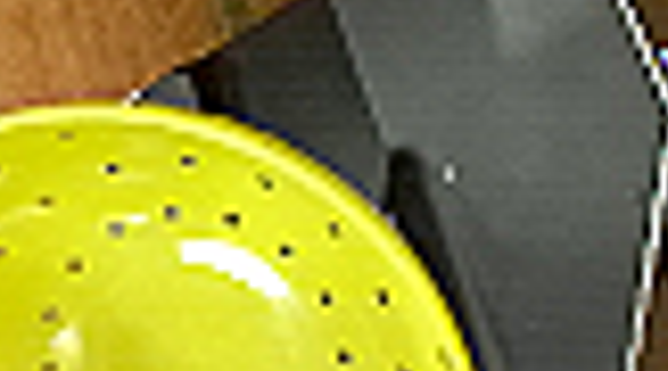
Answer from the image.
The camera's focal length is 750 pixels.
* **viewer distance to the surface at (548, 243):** 55.9 centimeters
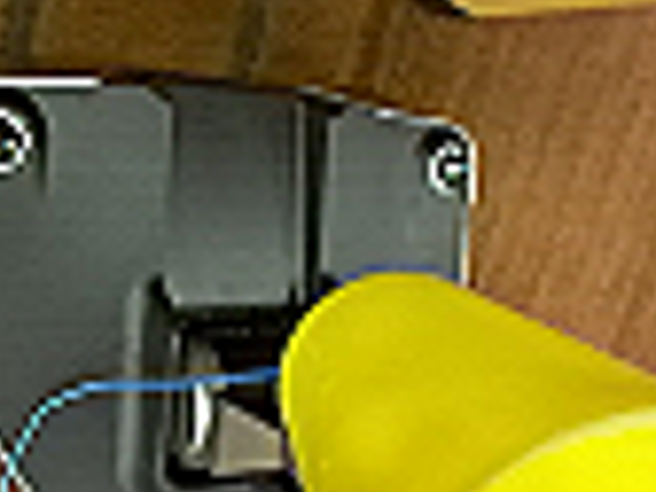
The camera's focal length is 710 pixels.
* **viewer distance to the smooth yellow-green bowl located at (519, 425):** 12.2 centimeters
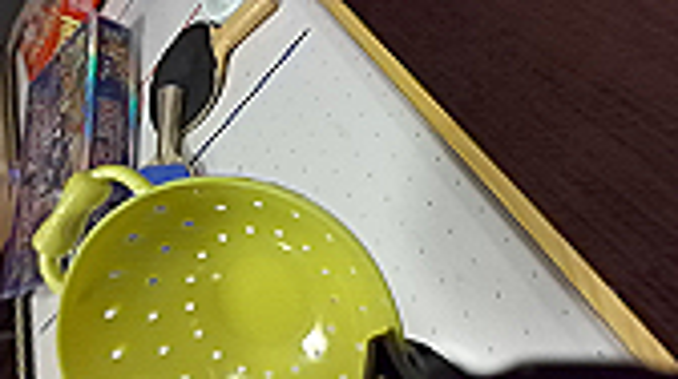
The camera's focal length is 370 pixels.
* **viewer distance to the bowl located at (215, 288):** 16.6 centimeters
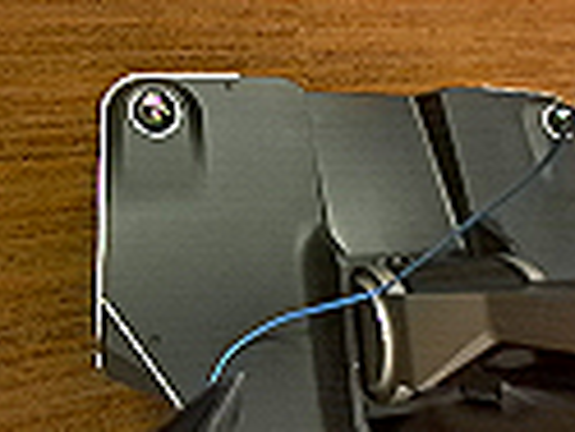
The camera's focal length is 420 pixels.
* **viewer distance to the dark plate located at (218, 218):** 42.9 centimeters
